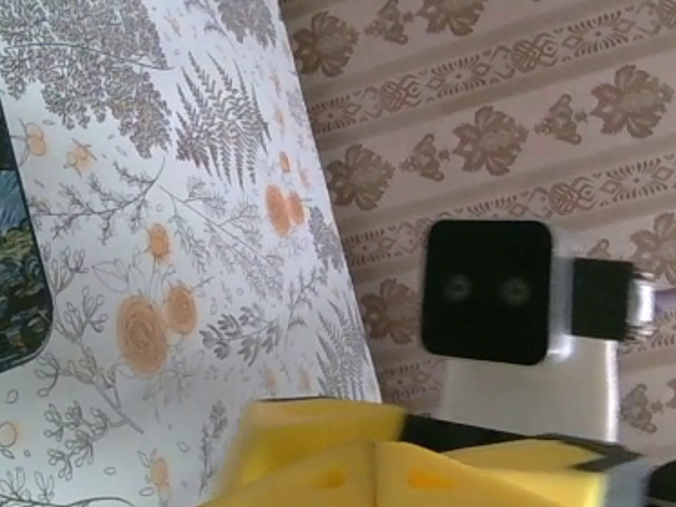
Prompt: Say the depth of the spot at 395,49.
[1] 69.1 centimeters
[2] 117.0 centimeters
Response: 1

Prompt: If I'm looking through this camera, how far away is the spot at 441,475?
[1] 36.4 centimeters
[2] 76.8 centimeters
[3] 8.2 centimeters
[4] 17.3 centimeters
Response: 3

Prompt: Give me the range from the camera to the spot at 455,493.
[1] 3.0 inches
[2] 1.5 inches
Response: 1

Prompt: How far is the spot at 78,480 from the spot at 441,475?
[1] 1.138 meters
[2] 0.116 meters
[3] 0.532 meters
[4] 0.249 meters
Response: 4

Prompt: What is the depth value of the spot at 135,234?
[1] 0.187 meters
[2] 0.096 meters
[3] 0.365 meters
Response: 3

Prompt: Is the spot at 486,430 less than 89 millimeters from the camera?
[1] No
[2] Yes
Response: 1

